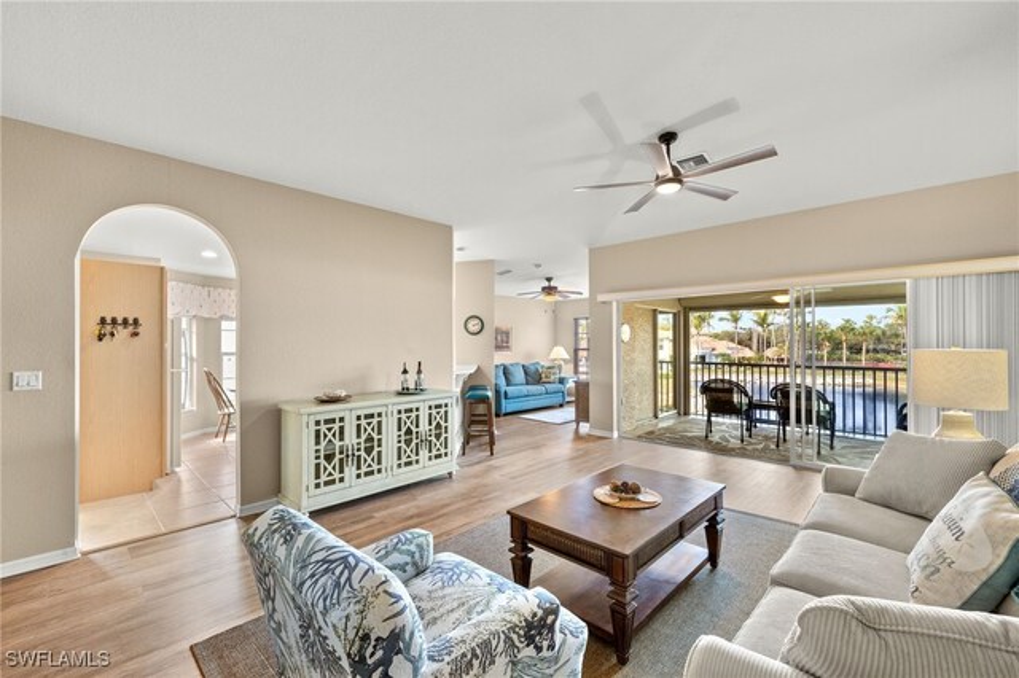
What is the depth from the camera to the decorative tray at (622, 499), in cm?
231.6
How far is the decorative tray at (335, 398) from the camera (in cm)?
368.1
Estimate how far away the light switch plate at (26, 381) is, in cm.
259.2
